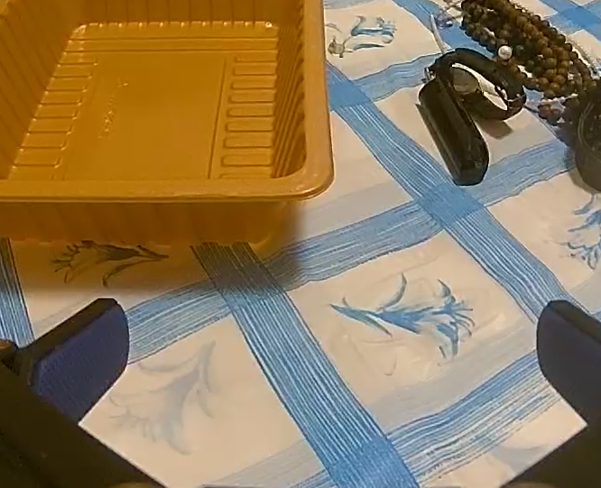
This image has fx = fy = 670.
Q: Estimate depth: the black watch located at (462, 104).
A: 39.6 cm
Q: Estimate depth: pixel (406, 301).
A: 31.6 cm
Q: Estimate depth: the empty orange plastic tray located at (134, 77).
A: 43.4 cm
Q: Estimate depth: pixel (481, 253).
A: 33.4 cm
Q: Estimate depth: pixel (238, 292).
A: 31.9 cm
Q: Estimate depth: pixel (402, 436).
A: 27.0 cm
